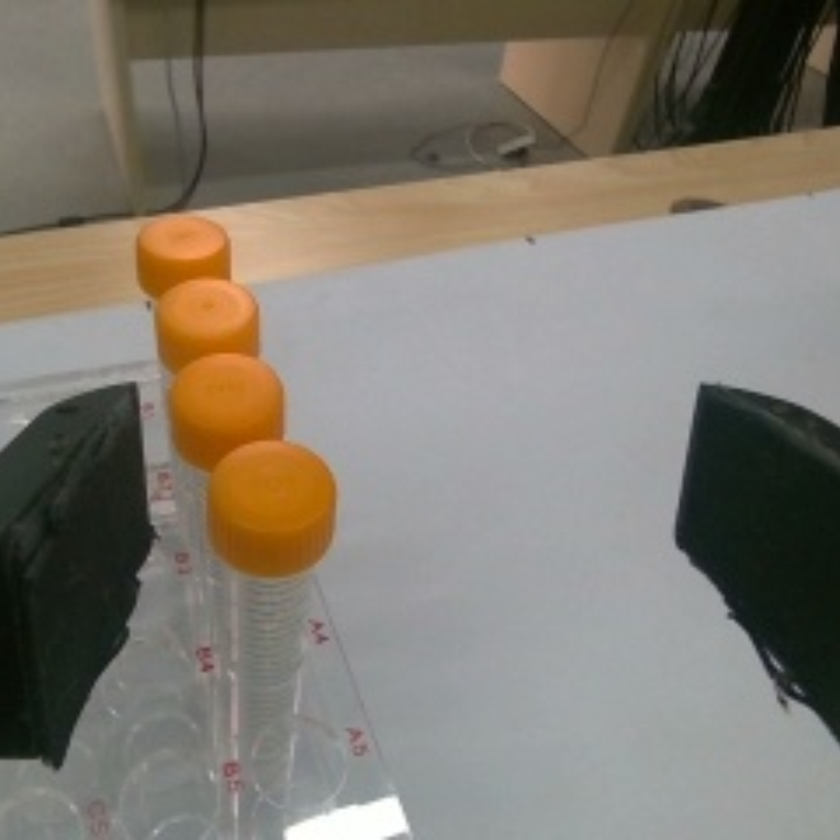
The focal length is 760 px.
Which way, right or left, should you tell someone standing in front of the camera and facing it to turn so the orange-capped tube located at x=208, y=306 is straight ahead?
Right.
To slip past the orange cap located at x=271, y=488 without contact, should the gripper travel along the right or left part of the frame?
Right.
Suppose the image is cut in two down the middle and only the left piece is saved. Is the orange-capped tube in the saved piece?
Yes.
